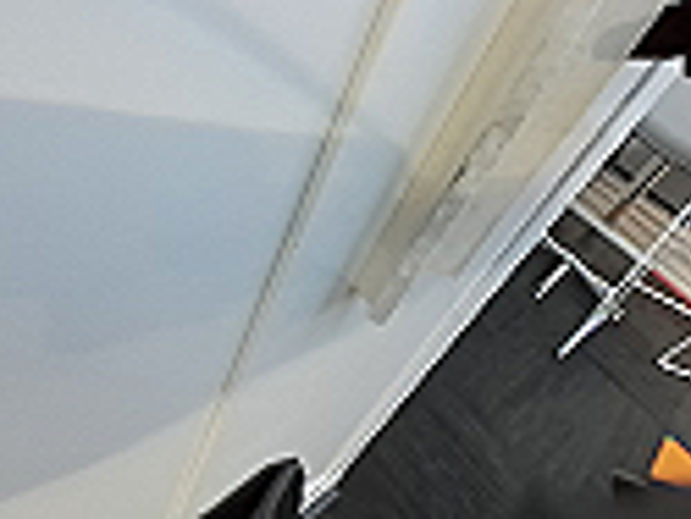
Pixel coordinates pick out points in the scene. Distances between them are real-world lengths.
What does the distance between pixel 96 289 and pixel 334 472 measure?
1.024 m

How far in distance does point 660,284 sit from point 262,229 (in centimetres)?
293.3

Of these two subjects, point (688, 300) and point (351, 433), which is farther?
point (688, 300)

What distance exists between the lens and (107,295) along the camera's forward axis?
17.6 centimetres

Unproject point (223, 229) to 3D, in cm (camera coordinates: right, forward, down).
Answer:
(-4.6, 19.2, -1.2)

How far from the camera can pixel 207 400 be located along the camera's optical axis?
11.81 inches

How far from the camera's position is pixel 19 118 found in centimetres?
11.7

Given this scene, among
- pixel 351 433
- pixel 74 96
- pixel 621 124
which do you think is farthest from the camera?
pixel 351 433

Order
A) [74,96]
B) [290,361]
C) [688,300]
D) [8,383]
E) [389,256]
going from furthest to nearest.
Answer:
[688,300]
[290,361]
[389,256]
[8,383]
[74,96]

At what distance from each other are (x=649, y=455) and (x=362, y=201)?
71.02 inches

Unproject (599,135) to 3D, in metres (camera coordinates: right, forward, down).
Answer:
(0.250, 0.481, -0.123)

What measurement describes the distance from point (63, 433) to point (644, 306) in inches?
103.13

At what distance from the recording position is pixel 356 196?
0.759 ft

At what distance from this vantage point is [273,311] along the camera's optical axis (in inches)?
10.71

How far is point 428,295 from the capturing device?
48.5cm

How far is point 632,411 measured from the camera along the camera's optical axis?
1.718m

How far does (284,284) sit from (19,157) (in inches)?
5.75

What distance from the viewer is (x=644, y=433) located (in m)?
1.651

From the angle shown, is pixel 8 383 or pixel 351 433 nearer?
pixel 8 383

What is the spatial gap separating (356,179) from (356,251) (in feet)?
0.211

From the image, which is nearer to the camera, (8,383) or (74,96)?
(74,96)

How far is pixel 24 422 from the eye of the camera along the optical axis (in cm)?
19.4

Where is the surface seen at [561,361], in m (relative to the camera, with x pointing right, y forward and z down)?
(0.798, 1.792, 0.378)
